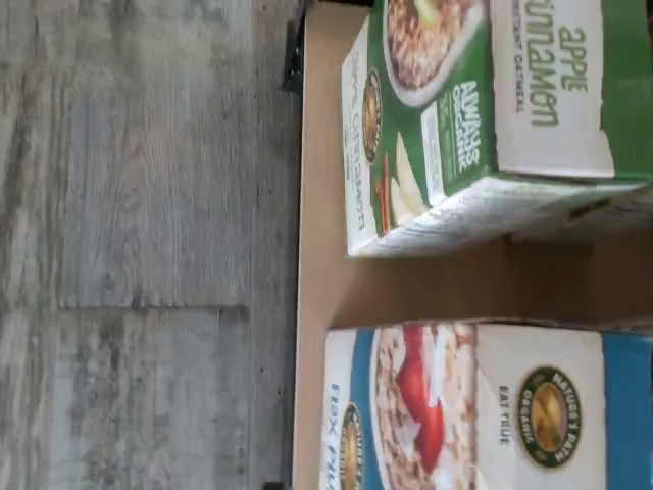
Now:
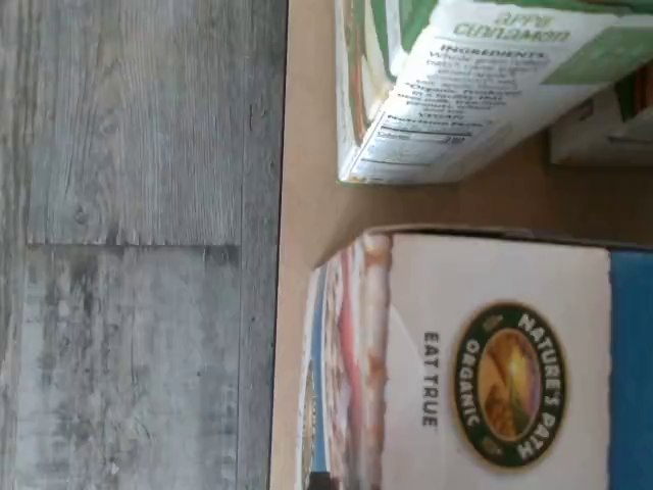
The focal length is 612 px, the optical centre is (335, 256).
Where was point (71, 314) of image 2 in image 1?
[100, 370]
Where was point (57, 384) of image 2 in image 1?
[86, 433]
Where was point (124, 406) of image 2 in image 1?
[148, 452]
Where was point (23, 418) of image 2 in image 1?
[55, 465]
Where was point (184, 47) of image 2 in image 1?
[200, 135]
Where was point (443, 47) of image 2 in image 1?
[473, 196]
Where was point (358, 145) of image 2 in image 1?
[380, 236]
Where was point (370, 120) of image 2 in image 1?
[399, 224]
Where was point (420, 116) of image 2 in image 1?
[439, 225]
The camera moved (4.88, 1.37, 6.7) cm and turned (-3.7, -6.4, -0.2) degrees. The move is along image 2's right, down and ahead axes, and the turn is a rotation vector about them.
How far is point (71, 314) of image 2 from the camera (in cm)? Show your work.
Match in image 1: (100, 370)
Lens distortion: small
With the camera's turn undone = (100, 370) rotated by (3.7, 6.4, 0.2) degrees = (177, 326)
Parallax in x = 177 − 71 = 106 px
Pixels from centre = 177 − 335 = -158 px
Depth = (focal length × move right − pixels from centre × move ahead) / parallax = (612 × 4.88 − (-158) × 6.7) / 106 = (2986.56 − (-1058.6)) / 106 = 4045.16 / 106 = 38.2 cm
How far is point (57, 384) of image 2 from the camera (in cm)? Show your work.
Match in image 1: (86, 433)
Lens distortion: small
With the camera's turn undone = (86, 433) rotated by (3.7, 6.4, 0.2) degrees = (165, 384)
Parallax in x = 165 − 57 = 108 px
Pixels from centre = 165 − 335 = -170 px
Depth = (focal length × move right − pixels from centre × move ahead) / parallax = (612 × 4.88 − (-170) × 6.7) / 108 = (2986.56 − (-1139)) / 108 = 4125.56 / 108 = 38.2 cm
